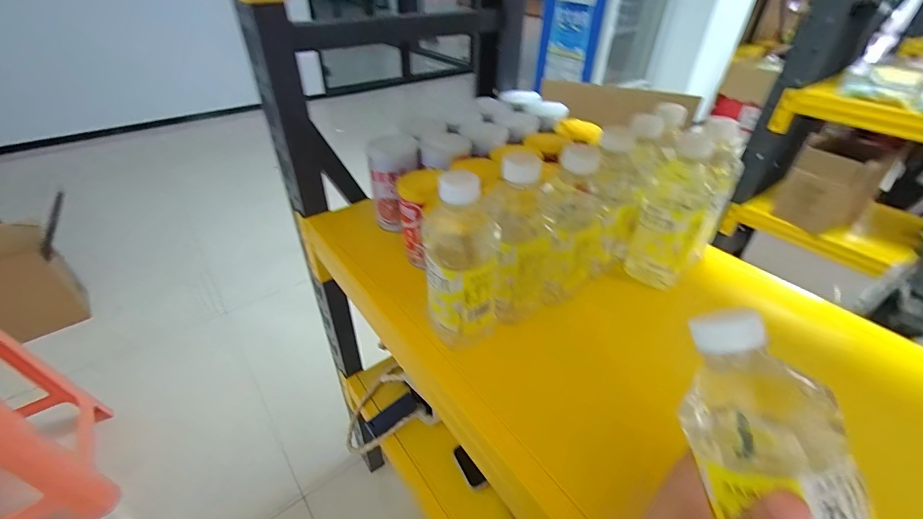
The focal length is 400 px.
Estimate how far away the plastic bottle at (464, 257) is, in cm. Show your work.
Edge pixels: (460, 169), (460, 343)
Physical size ~ 15.0 cm
Size in the image = 343 - 169 = 174 px
Depth = focal length * physical size / size in the image = 400 * 15.0 / 174 = 34.5 cm
